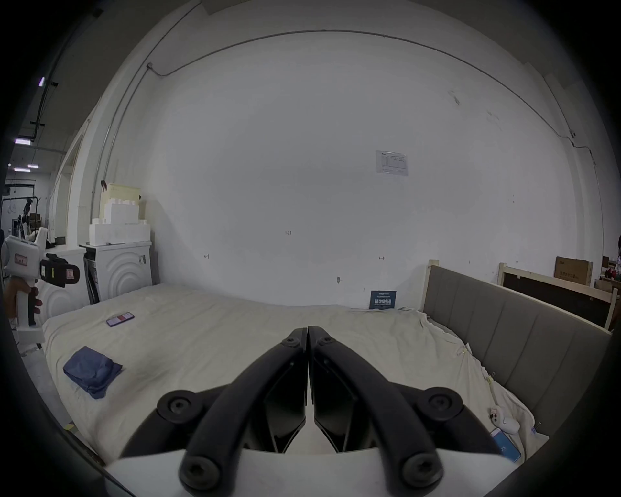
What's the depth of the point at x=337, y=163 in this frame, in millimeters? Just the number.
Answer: 1107
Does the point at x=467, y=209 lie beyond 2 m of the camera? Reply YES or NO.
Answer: NO.
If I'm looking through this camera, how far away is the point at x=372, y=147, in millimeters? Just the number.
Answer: 1073
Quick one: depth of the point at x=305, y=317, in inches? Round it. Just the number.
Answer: 38
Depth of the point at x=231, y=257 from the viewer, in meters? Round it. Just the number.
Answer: 1.23
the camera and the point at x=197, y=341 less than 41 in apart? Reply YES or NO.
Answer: YES.
